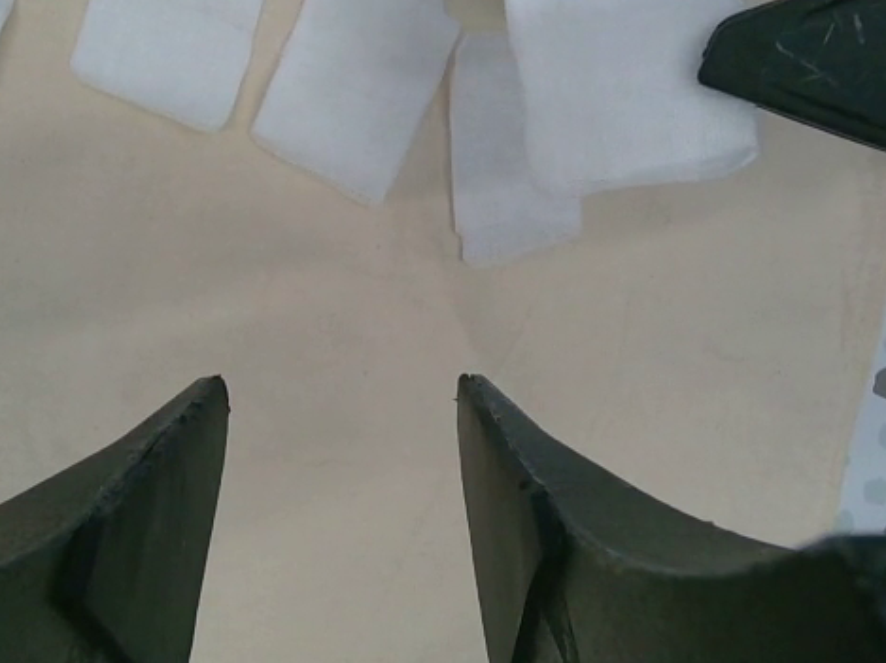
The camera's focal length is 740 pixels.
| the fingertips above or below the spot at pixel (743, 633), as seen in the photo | Above |
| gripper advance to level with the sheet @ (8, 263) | 65 millimeters |
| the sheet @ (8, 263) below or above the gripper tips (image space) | Above |
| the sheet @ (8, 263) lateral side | Left |
